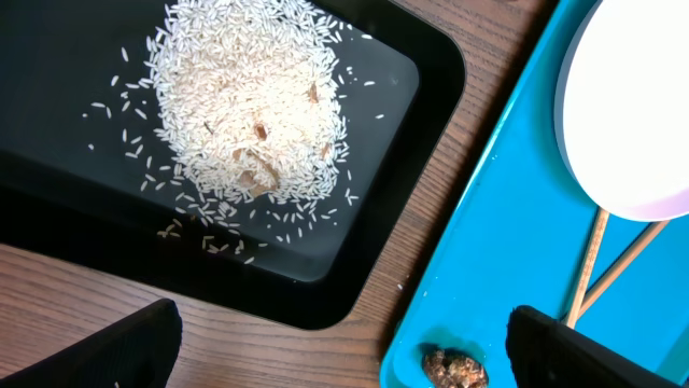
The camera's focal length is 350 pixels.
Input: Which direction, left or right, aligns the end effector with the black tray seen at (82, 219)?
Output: left
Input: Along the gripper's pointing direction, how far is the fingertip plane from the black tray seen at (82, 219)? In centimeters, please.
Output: 10.7
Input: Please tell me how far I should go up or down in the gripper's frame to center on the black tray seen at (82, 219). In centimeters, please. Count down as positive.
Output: 3.1
